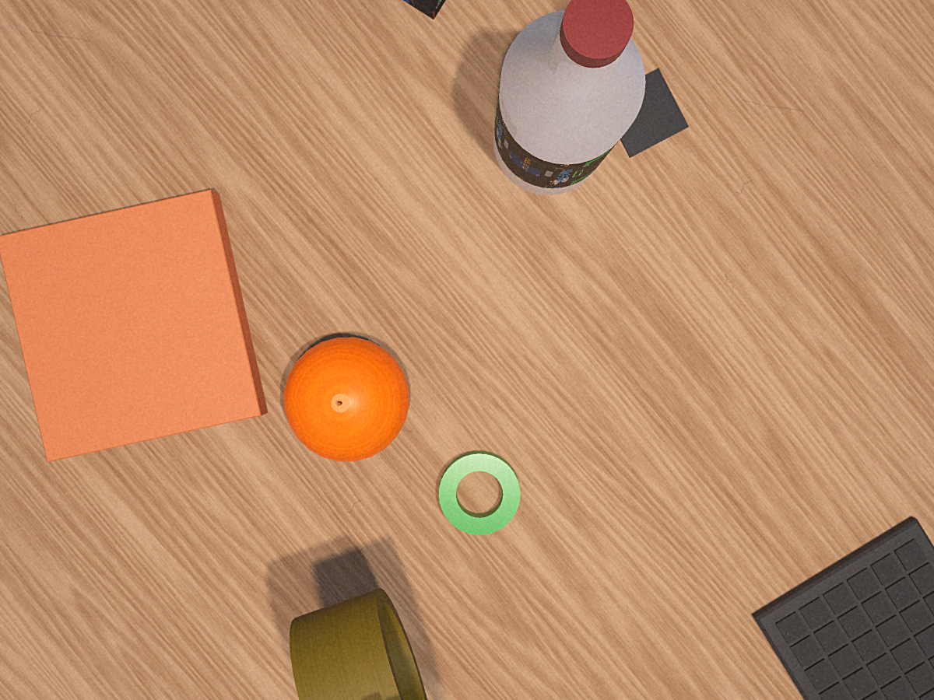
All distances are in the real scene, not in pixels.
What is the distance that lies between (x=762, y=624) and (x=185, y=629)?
1.309ft

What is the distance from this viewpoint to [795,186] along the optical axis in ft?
2.539

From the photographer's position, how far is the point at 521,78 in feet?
1.856

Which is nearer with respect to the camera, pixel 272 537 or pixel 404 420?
pixel 404 420

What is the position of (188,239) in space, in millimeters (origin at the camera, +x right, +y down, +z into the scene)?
(-186, -74, 748)

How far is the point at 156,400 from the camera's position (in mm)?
750

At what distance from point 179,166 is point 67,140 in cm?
8.0

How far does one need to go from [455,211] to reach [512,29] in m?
0.131

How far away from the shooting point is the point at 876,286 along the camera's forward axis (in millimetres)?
775

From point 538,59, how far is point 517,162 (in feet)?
0.450

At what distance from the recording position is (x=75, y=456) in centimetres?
75.2

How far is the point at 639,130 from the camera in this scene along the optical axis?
30.31 inches

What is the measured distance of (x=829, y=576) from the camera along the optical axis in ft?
2.513

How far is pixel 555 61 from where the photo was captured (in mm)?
520

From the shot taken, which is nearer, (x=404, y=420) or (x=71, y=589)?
(x=404, y=420)

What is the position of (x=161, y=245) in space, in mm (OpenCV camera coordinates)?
(-204, -70, 748)
